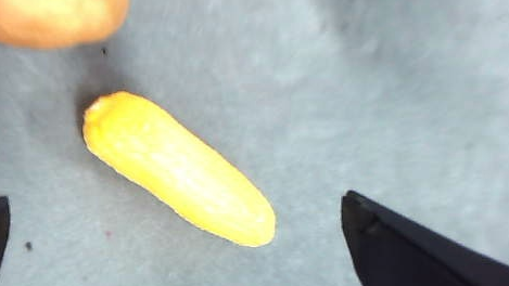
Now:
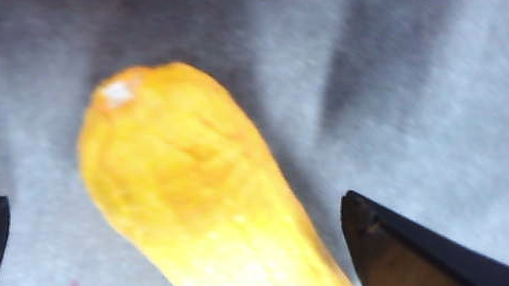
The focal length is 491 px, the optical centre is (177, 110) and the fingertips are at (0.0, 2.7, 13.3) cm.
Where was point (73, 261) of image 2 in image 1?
[102, 220]
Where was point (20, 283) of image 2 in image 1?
[81, 240]
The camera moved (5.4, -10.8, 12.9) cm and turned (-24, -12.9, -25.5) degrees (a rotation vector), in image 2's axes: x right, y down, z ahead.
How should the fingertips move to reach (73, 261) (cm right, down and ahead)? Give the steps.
In image 1: (102, 220)
Lens distortion: small
Corrected for the turn = (102, 220) rotated by (24, 12.9, 25.5) degrees = (217, -1)
Shift in y = -1 - 261 = -262 px
Pixels from centre = -1 - 110 = -111 px
Depth = (focal length * move down - pixels from centre * move ahead) / shift = (491 * (-10.8) - (-111) * 12.9) / (-262) = (-5302.8 - (-1431.9)) / (-262) = -3870.9 / (-262) = 14.8 cm
Right of the camera = (x - centre x) * depth / focal length = (73 - 177) * 14.8 / 491 = -3.1 cm
Down from the camera = (y - centre y) * depth / focal length = (261 - 110) * 14.8 / 491 = 4.6 cm
Offset = (right, down, depth) - fingertips = (-3.1, 4.6, 14.8) - (0.0, 2.7, 13.3) = (-3.1, 1.9, 1.5) cm
Is that point where the fingertips would close? no
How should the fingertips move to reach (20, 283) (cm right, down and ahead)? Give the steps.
In image 1: (81, 240)
Lens distortion: small
Corrected for the turn = (81, 240) rotated by (24, 12.9, 25.5) degrees = (191, 8)
Shift in y = 8 - 283 = -275 px
Pixels from centre = 8 - 110 = -102 px
Depth = (focal length * move down - pixels from centre * move ahead) / shift = (491 * (-10.8) - (-102) * 12.9) / (-275) = (-5302.8 - (-1315.8)) / (-275) = -3987 / (-275) = 14.5 cm
Right of the camera = (x - centre x) * depth / focal length = (20 - 177) * 14.5 / 491 = -4.6 cm
Down from the camera = (y - centre y) * depth / focal length = (283 - 110) * 14.5 / 491 = 5.1 cm
Offset = (right, down, depth) - fingertips = (-4.6, 5.1, 14.5) - (0.0, 2.7, 13.3) = (-4.6, 2.4, 1.2) cm
Is that point where the fingertips would close? no
